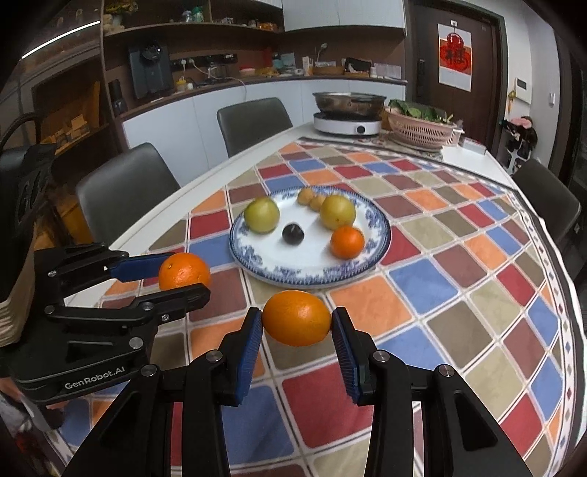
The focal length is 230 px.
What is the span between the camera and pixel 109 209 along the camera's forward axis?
0.57 metres

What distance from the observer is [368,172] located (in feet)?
1.48

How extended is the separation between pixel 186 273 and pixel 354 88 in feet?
6.35

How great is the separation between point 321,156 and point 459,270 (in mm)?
424

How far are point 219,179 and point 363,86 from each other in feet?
5.34

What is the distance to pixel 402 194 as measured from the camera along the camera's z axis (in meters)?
0.38

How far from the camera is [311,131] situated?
74.0 cm

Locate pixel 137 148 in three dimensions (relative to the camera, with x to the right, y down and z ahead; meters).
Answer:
(-0.600, -0.393, 0.625)

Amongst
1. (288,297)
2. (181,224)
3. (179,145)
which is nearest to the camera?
(288,297)

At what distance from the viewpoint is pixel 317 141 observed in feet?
2.10

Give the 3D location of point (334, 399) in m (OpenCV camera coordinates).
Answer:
(0.031, 0.120, 0.155)

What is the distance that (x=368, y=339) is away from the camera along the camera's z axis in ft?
0.30

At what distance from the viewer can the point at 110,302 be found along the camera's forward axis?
23.6 centimetres

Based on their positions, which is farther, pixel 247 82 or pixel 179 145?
pixel 247 82

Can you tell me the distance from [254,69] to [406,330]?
75.11 inches

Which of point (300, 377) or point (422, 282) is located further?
point (422, 282)

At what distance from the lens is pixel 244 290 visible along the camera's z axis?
246 millimetres
